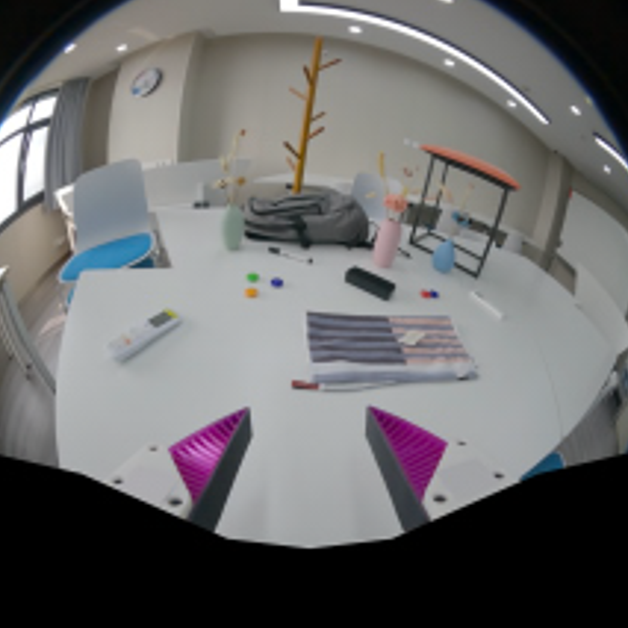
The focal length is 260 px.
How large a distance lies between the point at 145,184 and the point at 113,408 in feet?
5.274

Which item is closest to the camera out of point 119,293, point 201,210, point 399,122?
point 119,293

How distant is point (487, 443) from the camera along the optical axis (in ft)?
1.048

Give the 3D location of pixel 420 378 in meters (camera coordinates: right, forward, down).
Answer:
(0.189, 0.423, 0.115)

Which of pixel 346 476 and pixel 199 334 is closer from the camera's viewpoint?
pixel 346 476

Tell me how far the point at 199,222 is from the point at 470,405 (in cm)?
109.9

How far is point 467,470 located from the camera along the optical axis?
7.4cm

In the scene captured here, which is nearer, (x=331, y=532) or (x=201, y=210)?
(x=331, y=532)

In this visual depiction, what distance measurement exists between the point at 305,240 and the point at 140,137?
8.134 ft

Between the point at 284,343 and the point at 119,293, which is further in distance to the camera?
the point at 119,293

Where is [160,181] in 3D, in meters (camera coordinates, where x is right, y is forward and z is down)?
(-0.998, 1.296, -0.871)

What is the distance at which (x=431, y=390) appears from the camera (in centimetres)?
41.3

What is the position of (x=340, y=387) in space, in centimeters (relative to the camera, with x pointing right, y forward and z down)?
(4.2, 39.5, 11.6)

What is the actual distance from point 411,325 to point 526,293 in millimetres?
901

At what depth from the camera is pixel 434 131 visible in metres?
2.195

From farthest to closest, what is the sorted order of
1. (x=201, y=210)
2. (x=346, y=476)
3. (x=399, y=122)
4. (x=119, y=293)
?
(x=399, y=122) → (x=201, y=210) → (x=119, y=293) → (x=346, y=476)

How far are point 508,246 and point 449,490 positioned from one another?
3.808 m

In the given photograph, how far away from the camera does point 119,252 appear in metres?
0.800

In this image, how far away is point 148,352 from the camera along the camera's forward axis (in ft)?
1.274

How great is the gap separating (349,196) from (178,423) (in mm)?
866

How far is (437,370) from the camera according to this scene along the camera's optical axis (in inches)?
17.51

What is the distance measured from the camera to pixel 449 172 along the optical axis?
2.460m

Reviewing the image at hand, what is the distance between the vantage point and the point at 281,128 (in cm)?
217.5
